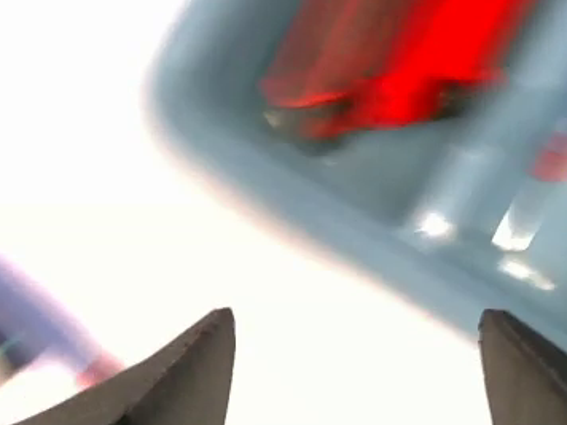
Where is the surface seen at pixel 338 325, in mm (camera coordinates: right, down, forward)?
(30, 60, 331)

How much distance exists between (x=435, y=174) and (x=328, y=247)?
0.221ft

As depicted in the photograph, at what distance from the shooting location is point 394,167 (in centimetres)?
32.0

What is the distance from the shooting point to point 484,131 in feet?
0.969

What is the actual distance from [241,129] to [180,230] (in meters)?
0.073

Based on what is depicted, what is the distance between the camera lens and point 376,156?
319 mm

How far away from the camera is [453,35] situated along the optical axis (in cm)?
27.4

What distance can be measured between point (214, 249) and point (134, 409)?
23.9 centimetres

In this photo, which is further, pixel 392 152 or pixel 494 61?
pixel 392 152

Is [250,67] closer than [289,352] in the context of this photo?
Yes

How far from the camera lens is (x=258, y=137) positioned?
0.968 ft

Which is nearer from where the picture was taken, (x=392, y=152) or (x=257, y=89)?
(x=257, y=89)

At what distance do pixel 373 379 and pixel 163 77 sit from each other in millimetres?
191

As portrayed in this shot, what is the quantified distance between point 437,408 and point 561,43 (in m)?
0.199

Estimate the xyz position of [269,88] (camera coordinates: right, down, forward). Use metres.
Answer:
(-0.005, -0.056, 0.288)

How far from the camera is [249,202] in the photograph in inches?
12.90

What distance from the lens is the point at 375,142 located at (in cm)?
31.7

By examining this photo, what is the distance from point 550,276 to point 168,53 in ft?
0.755

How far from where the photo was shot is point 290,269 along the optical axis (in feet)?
1.080

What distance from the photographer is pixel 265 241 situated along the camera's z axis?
32.8cm

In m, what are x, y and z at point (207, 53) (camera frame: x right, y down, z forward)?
(-0.028, -0.060, 0.242)
